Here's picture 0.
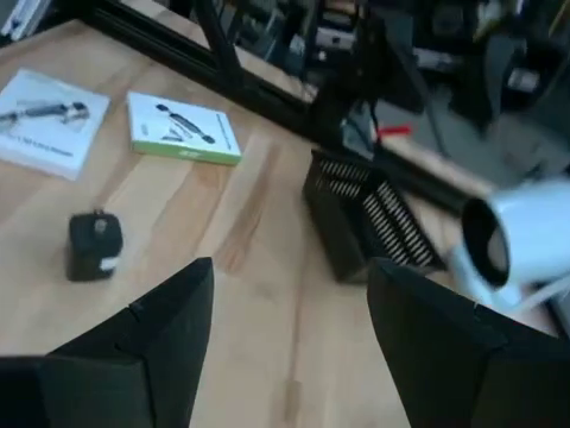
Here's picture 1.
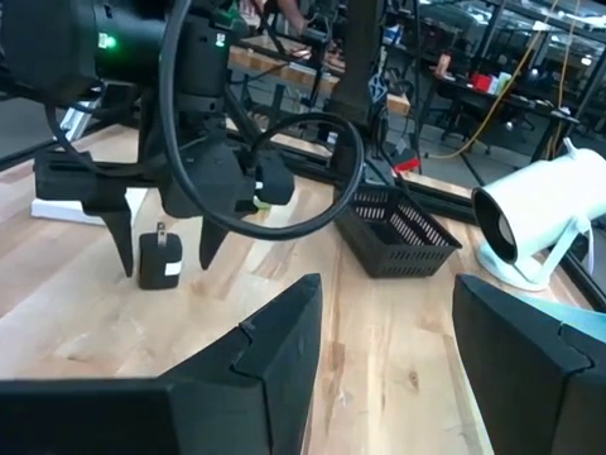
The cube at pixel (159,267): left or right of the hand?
Relative to the gripper, the cube at pixel (159,267) is on the left.

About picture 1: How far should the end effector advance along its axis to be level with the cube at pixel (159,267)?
Along the tool axis, the cube at pixel (159,267) sits beyond the tool tip by 20.5 cm.

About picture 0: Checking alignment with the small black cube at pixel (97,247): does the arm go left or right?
Horizontally, the small black cube at pixel (97,247) is offset from the gripper to the left.

